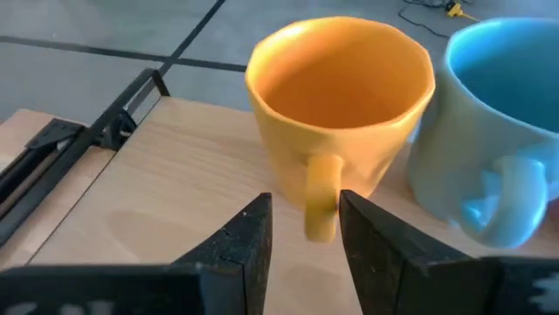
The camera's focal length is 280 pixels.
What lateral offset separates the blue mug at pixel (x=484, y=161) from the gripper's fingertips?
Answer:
7.7cm to the right
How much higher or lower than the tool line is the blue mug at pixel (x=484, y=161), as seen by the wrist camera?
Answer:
1.2cm up
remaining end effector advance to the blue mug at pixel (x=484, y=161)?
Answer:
About 1.6cm
